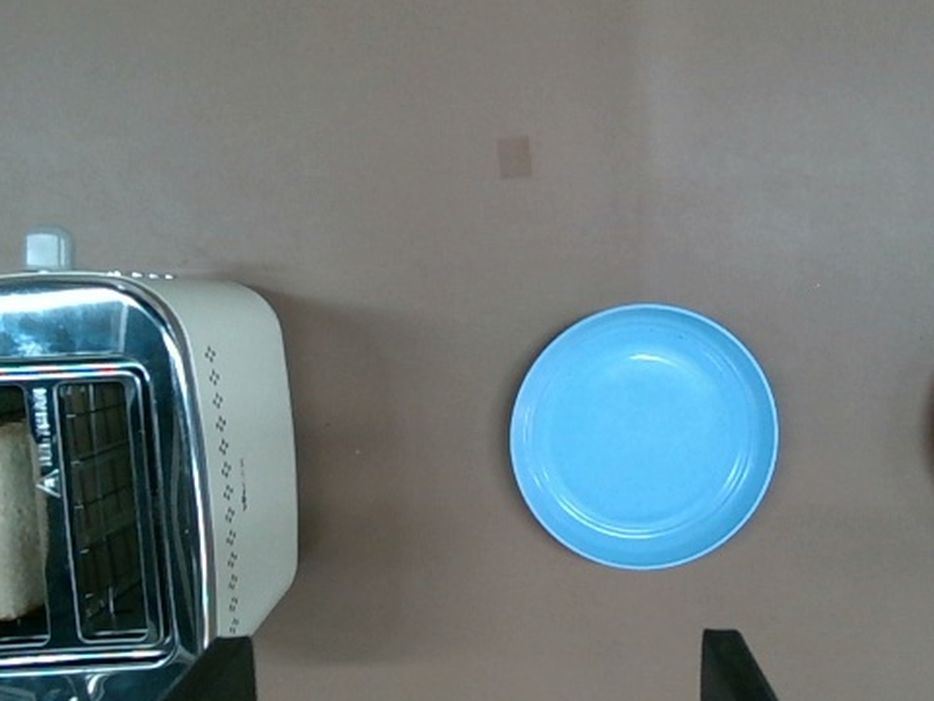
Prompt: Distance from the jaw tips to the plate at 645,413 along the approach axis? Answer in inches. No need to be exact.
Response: The plate at 645,413: 16 in.

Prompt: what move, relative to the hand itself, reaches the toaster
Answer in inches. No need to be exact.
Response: The move is 7 in to the left, 1 in up and 9 in forward.

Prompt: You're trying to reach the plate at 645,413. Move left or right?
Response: Should be right.

